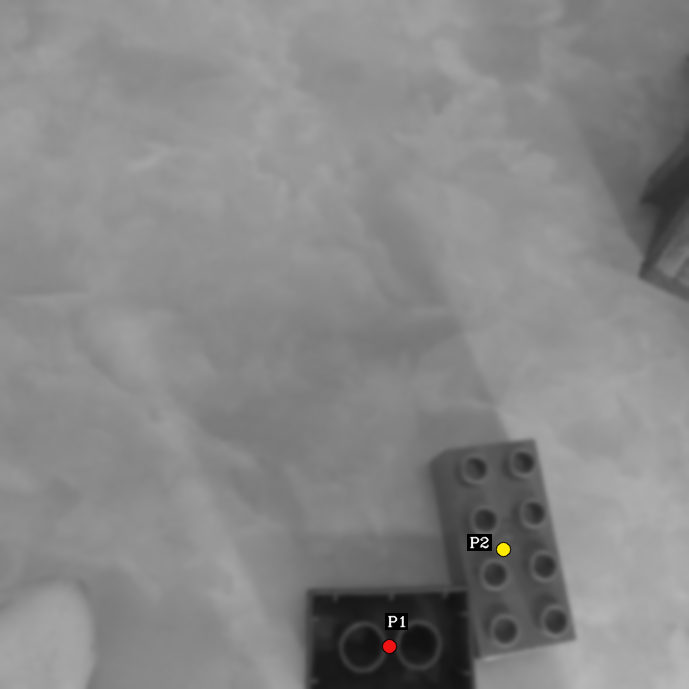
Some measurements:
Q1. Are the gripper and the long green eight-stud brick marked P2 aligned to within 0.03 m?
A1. No.

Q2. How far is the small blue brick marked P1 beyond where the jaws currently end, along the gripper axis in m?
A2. I'd say 0.058 m.

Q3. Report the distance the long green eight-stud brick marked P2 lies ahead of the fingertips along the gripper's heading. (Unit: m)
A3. About 0.083 m.

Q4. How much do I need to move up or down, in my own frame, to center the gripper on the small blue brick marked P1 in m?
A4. Looks like 0.074 m down.

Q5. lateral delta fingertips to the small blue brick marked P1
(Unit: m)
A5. Maybe 0.005 m to the left.

